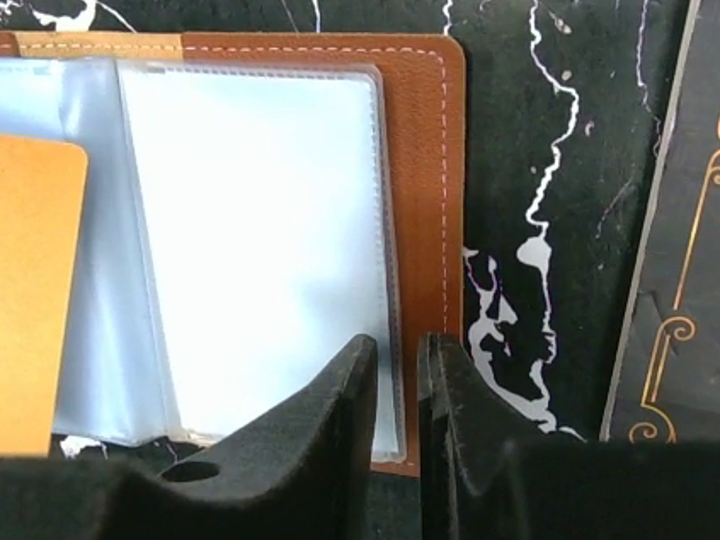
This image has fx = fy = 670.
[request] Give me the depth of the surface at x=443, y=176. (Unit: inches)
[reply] Approximately 5.4 inches.
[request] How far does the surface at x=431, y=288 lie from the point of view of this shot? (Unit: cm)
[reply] Approximately 14.5 centimeters.
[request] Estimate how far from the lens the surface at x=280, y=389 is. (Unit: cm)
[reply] Approximately 16.7 centimeters.
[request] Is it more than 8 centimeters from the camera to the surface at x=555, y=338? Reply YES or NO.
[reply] YES.
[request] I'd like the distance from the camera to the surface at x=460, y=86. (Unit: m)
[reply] Approximately 0.130 meters.
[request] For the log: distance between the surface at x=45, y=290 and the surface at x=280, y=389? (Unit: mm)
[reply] Approximately 56 millimeters.
